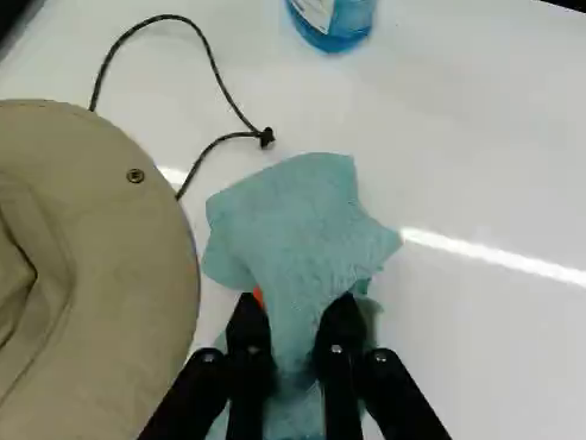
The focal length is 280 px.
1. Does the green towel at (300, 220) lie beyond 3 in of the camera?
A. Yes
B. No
A
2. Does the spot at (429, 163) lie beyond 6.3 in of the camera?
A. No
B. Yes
B
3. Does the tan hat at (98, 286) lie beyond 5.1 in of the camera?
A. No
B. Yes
B
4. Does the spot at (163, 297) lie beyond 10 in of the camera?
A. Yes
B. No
B
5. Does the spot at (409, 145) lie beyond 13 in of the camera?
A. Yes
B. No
B
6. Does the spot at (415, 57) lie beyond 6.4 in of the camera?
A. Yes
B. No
A
